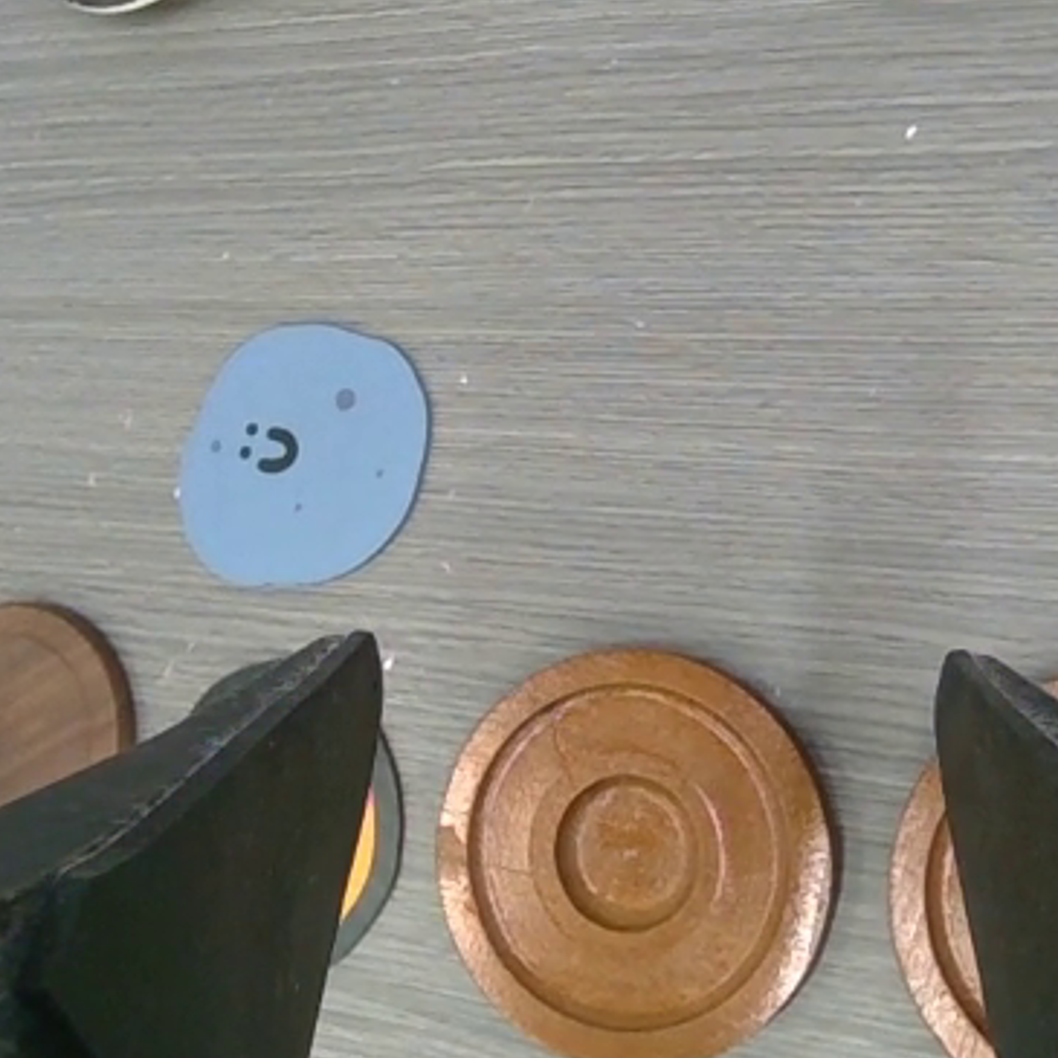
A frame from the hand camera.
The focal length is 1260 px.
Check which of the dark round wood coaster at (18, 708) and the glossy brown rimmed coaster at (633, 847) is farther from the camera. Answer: Ranking the dark round wood coaster at (18, 708) and the glossy brown rimmed coaster at (633, 847) by depth, the farther comes out as the dark round wood coaster.
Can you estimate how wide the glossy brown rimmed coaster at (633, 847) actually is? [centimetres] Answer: The physical width of the glossy brown rimmed coaster at (633, 847) comes out to 10.9 cm.
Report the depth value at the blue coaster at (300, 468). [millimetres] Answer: In camera coordinates, the blue coaster at (300, 468) has a depth of 384 mm.
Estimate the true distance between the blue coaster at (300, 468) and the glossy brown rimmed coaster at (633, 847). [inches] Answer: The glossy brown rimmed coaster at (633, 847) lies at a distance from the blue coaster at (300, 468) of about 6.1 in.
